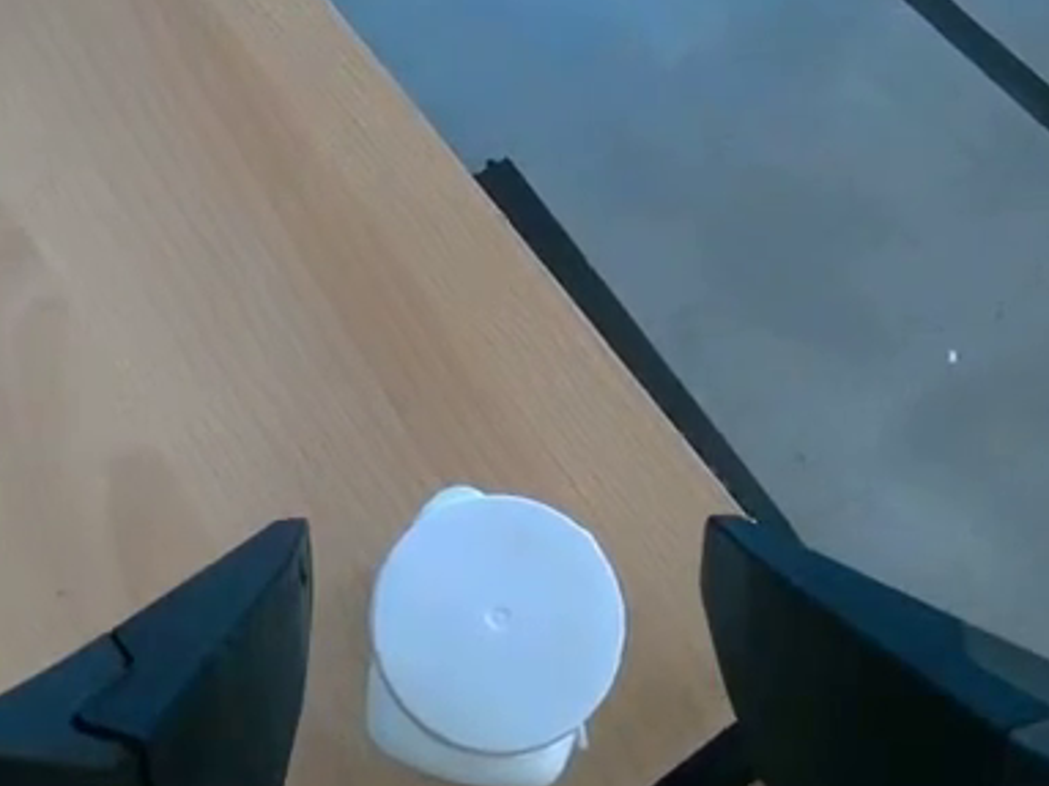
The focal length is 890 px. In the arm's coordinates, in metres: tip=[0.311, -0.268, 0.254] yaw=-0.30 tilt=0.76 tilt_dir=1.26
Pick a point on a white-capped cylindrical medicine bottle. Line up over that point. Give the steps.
White-capped cylindrical medicine bottle: pixel (494, 639)
Going straight down, the gripper lands at: (502, 596)
Gap right in the image ≈ -0.001 m
Gap up in the image ≈ -0.006 m
Image right, in the arm's axes = (cos(yaw), sin(yaw)) = (cos(-0.30), sin(-0.30)) = (0.955, -0.296)
Image up, in the arm's axes = (-sin(yaw), cos(yaw)) = (0.296, 0.955)
Move = gap right · image right + gap up · image up = -0.001 · (0.955, -0.296) + (-0.006) · (0.296, 0.955) = (-0.003, -0.005) m
Target = tip + move = (0.311, -0.268) + (-0.003, -0.005) = (0.308, -0.273) m
Distance to move = √((-0.003)² + (-0.005)²) = 0.006 m
Lined up to begin with (within 0.02 m)? 0.006 < 0.02, so yes
